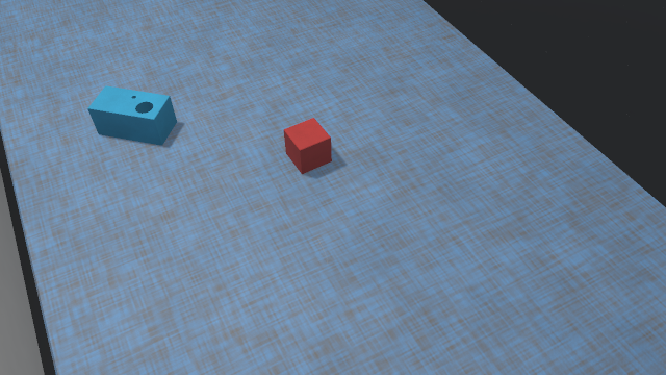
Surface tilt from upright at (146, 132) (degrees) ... 0
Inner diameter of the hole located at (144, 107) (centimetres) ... 2.0
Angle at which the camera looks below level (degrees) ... 48
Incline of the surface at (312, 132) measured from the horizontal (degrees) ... 0
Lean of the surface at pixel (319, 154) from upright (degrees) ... 0
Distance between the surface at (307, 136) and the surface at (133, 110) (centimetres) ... 19.9
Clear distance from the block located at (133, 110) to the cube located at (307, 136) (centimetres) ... 14.2
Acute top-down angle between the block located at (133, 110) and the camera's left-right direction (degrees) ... 14
